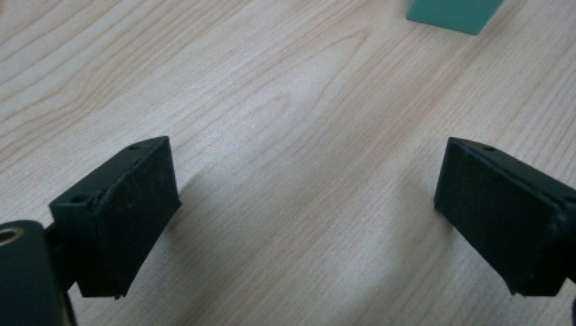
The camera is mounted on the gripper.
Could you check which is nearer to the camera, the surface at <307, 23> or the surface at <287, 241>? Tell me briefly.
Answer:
the surface at <287, 241>
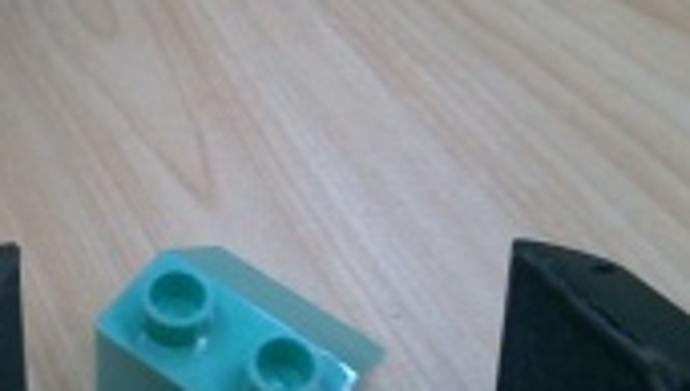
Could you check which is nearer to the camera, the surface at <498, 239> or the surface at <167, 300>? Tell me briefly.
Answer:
the surface at <167, 300>
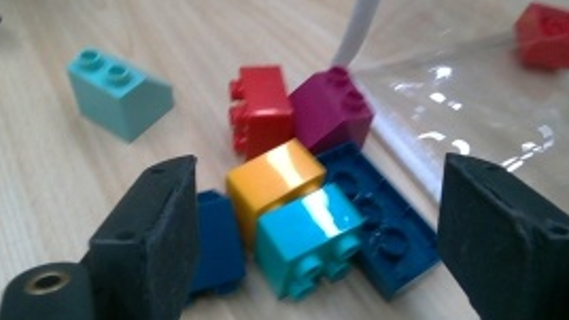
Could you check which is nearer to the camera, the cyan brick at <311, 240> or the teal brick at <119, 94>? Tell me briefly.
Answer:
the cyan brick
